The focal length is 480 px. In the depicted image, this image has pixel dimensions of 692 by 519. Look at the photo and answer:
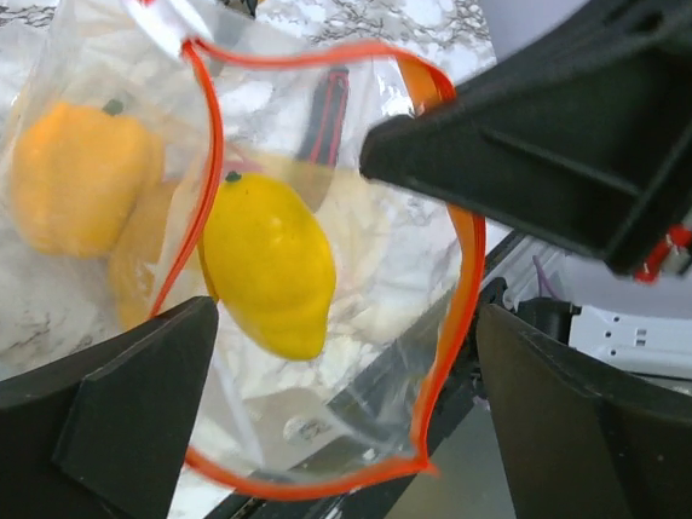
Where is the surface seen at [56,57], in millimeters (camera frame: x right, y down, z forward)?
(-195, -136, 321)

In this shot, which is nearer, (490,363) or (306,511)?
(490,363)

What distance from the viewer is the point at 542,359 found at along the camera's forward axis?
0.310 ft

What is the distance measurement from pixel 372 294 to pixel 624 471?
17.54 inches

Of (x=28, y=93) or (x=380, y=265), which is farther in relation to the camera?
(x=380, y=265)

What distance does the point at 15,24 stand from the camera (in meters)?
0.31

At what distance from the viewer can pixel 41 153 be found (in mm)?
247

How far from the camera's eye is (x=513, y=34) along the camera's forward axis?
68.7 cm

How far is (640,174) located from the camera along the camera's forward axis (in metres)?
0.13

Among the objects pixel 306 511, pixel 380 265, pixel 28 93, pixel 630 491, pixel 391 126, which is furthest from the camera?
pixel 380 265

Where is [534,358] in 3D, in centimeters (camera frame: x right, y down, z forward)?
(3.9, 2.1, 9.8)

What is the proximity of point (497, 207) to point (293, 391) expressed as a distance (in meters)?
0.34

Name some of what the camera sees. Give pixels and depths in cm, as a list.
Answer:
- red-orange zipper strip (457, 310): 17.9 cm

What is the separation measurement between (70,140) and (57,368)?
20.0 cm

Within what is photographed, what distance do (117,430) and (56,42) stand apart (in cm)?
32.8

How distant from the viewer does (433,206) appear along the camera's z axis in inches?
22.99

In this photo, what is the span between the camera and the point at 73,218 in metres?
0.26

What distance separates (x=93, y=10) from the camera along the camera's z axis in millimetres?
332
